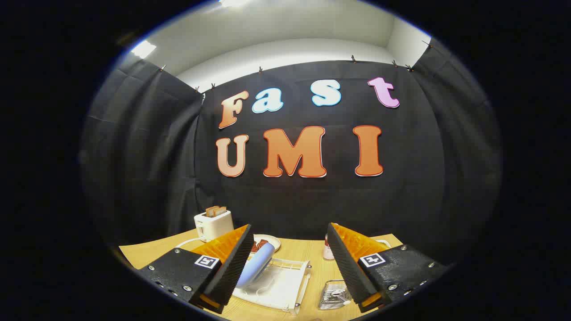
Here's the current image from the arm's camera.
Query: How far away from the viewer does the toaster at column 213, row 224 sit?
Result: About 547 mm.
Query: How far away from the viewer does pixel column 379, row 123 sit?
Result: About 651 mm.
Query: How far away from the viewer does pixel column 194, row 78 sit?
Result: About 1006 mm.
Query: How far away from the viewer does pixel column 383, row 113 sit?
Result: About 642 mm.
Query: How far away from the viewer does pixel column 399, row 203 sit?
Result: About 604 mm.
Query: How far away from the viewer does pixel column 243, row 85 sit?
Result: About 917 mm.
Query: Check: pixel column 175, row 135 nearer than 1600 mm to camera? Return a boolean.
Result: true
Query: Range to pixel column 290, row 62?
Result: Maybe 822 mm.
